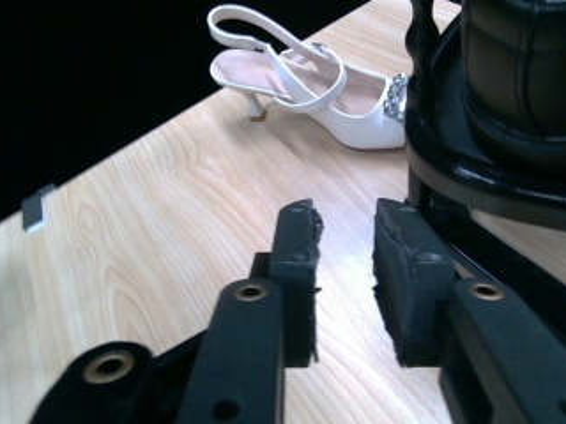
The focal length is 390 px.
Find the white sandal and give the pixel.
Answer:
[312, 83]

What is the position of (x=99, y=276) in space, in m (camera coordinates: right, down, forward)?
(-0.159, 0.056, 0.348)

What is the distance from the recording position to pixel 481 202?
173 millimetres

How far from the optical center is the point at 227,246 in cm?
32.8

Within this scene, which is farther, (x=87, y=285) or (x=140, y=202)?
(x=140, y=202)

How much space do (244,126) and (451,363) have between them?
1.223 feet

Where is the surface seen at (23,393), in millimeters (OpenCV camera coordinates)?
(-193, 136, 302)

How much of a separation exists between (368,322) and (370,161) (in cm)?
14.6

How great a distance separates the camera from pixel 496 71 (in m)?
0.124

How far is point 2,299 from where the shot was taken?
36.5cm

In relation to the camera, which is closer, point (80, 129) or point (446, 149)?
point (446, 149)

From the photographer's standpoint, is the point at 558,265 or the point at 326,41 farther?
the point at 326,41

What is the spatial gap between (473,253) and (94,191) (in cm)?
36.8

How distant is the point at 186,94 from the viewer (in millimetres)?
690

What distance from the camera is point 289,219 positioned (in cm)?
10.1

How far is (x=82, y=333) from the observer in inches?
12.54

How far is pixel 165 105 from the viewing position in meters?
0.651

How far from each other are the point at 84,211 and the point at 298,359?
1.247 ft
